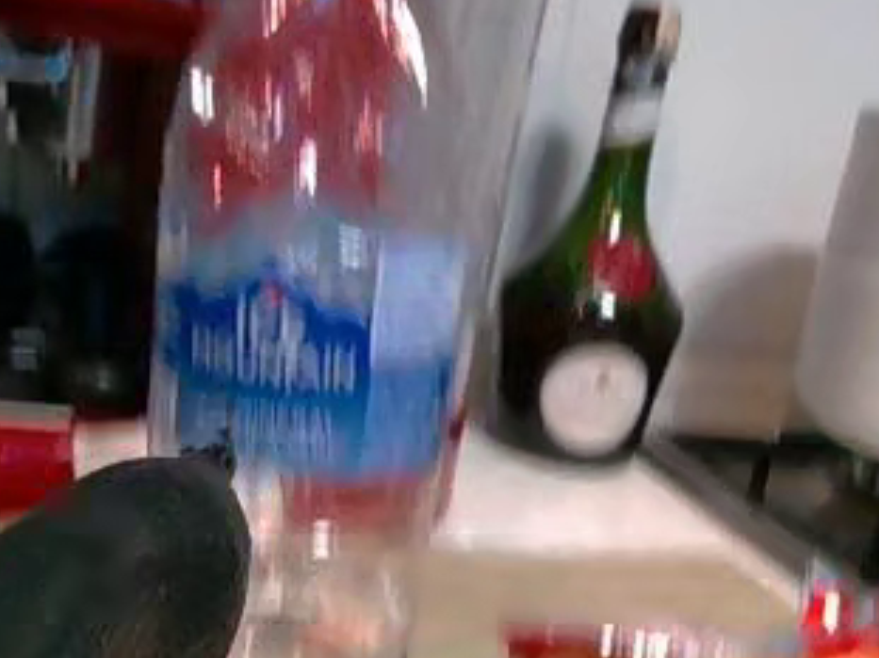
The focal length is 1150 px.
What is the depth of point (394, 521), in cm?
22.7
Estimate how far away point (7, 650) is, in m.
0.064
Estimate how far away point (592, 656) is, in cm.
31.7
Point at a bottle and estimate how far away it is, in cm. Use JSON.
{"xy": [312, 207], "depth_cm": 20.3}
